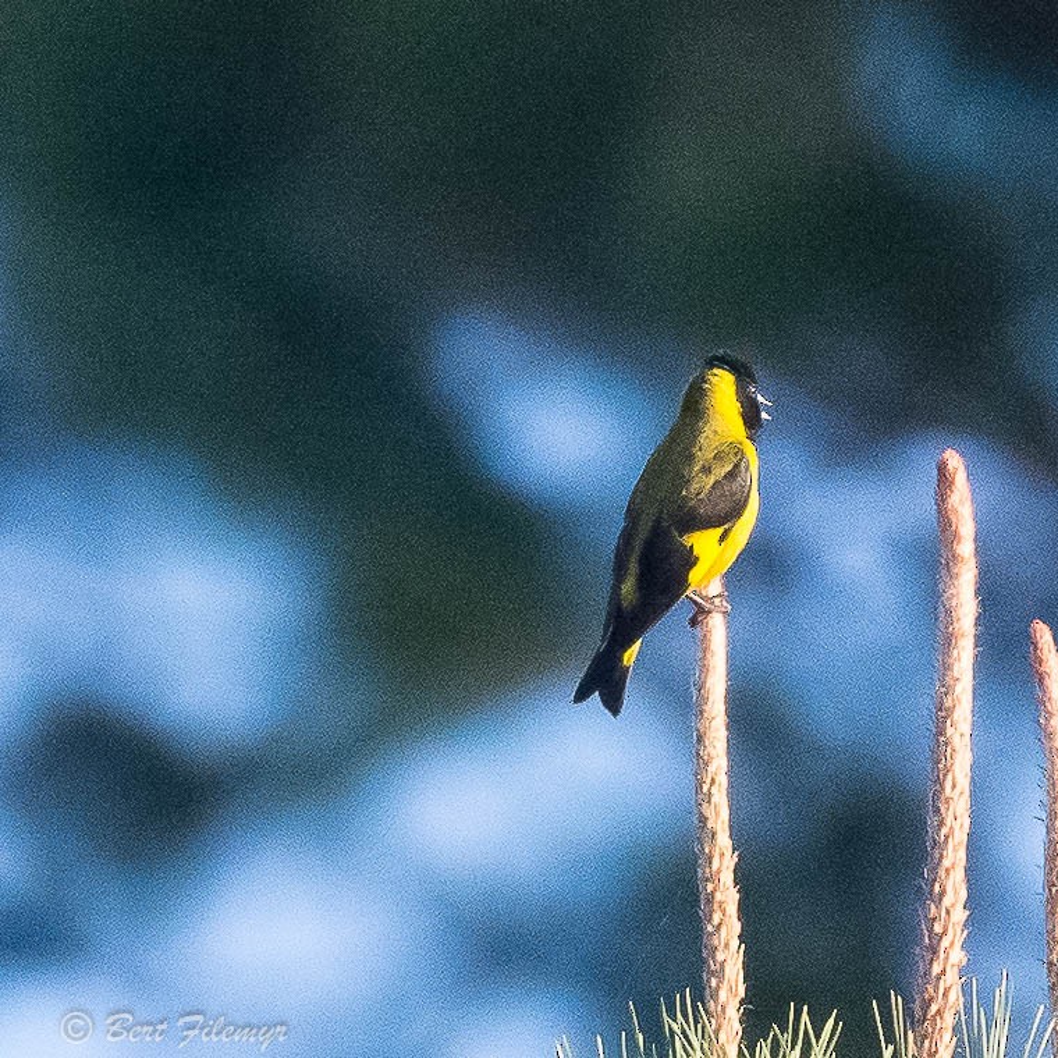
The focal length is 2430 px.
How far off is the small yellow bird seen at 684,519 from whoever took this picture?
approx. 68.7 centimetres
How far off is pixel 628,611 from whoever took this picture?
approx. 66.5 centimetres
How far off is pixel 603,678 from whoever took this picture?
approx. 65.3 centimetres
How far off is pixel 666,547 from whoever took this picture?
approx. 68.1 centimetres
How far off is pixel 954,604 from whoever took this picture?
approx. 52.5 centimetres
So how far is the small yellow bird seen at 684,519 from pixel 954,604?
approx. 17.4 centimetres
